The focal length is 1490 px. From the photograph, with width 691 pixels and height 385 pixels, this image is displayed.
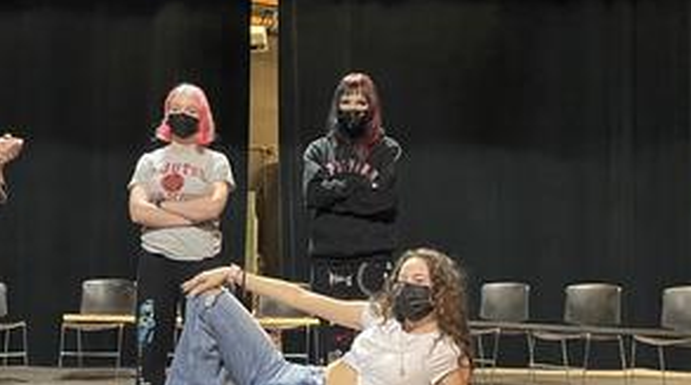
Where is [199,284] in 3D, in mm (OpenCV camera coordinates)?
(-436, 274, 4458)

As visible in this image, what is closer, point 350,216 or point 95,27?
point 350,216

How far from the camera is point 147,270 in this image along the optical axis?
5.36m

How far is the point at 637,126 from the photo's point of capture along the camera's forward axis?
11380 mm

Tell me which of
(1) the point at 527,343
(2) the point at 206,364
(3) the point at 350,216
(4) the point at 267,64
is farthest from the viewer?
(4) the point at 267,64

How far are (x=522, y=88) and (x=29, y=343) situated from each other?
168 inches

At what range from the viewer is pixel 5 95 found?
11.6 m

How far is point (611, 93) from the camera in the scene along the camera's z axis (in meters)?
11.4

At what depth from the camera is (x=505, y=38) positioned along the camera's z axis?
11.5 m

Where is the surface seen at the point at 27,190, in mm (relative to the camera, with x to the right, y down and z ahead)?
(-2470, -19, 11587)

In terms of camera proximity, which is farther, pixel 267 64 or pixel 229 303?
pixel 267 64

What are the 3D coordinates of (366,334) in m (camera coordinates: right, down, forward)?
(0.06, 0.42, 4.38)

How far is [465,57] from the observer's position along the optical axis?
11477 millimetres

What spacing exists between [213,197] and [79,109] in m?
6.55

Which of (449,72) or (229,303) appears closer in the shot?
(229,303)

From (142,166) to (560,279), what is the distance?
21.1 feet

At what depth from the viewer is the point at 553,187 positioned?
1139cm

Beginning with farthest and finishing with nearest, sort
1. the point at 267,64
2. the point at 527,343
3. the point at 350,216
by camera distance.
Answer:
the point at 267,64, the point at 527,343, the point at 350,216

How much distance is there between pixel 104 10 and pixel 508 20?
3.15 metres

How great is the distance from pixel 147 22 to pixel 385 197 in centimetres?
646

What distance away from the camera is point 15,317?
37.9 feet

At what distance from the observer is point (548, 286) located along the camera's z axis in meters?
11.3

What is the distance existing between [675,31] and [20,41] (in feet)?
16.7
